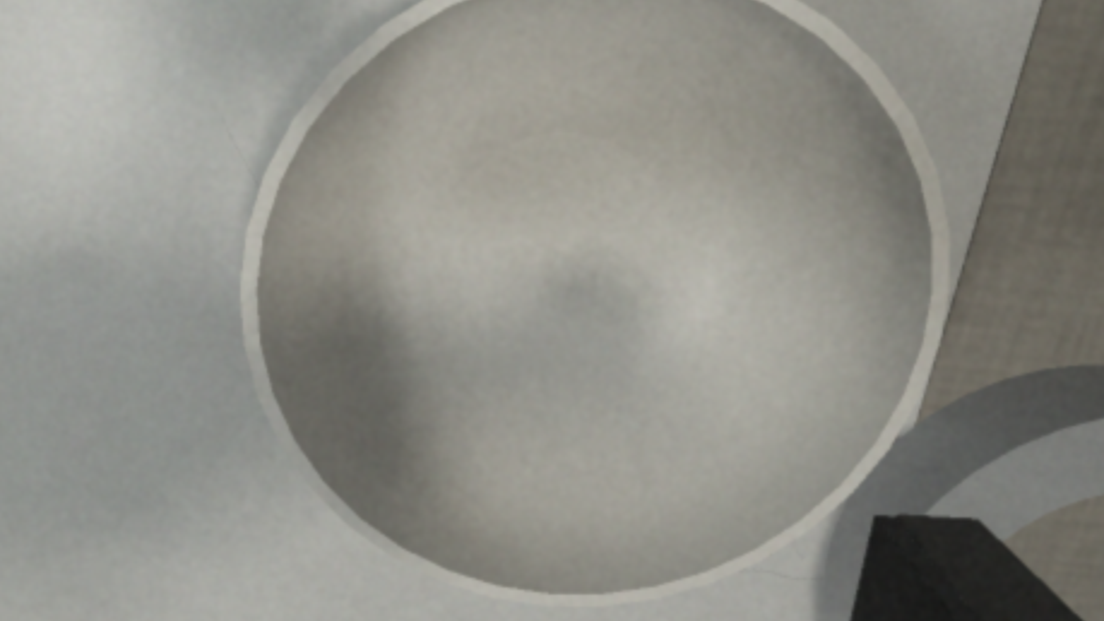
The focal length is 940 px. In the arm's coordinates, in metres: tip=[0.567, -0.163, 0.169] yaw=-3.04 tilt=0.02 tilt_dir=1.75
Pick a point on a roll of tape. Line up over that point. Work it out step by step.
Roll of tape: pixel (1028, 472)
Where the gripper would land: (422, 232)
Error right in the image ≈ 0.139 m
Error up in the image ≈ -0.042 m
Image right, in the arm's axes = (cos(yaw), sin(yaw)) = (cos(-3.04), sin(-3.04)) = (-0.995, -0.101)
Image up, in the arm's axes = (-sin(yaw), cos(yaw)) = (0.101, -0.995)
Move = error right × image right + error up × image up = 0.139 × (-0.995, -0.101) + (-0.042) × (0.101, -0.995) = (-0.143, 0.028) m
Goal = tip + move = (0.567, -0.163) + (-0.143, 0.028) = (0.424, -0.135) m
Length of the move = √((-0.143)² + 0.028²) = 0.146 m
Lined up to begin with (within 0.02 m)? 0.146 ≥ 0.02, so no
